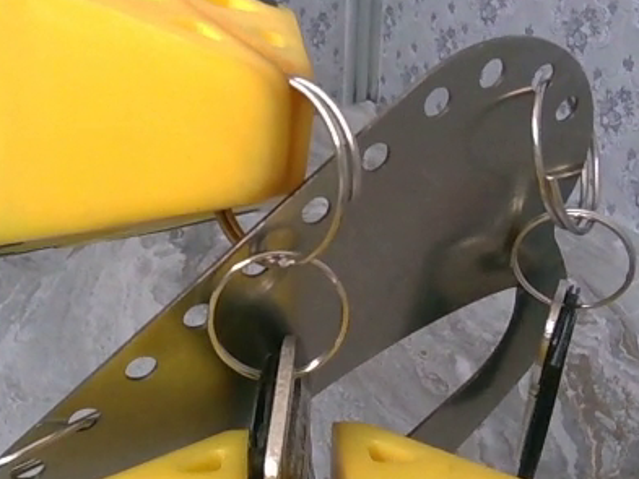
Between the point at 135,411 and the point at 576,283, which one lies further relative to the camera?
the point at 576,283

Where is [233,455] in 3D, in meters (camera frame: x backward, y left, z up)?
(-0.081, 0.011, -0.027)

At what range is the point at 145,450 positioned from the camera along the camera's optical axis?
11.4 centimetres

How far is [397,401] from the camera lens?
45.7 cm

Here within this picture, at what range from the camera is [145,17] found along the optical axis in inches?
2.68

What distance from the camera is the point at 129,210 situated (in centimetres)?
7.1

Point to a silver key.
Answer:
[285, 468]

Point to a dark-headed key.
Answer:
(548,362)

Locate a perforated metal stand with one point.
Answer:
(451, 192)

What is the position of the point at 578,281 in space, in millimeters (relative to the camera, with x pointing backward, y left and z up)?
(-569, -226, -37)

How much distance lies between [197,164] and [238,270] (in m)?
0.039

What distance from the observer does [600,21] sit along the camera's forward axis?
0.613m

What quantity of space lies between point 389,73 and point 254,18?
0.835 meters

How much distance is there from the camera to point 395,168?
118 mm

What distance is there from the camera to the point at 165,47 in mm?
67

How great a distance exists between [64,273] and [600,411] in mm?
451

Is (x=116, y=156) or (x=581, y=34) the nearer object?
(x=116, y=156)

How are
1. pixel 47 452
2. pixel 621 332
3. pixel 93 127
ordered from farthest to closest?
pixel 621 332
pixel 47 452
pixel 93 127

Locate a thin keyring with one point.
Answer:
(326, 143)

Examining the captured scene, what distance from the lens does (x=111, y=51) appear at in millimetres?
66
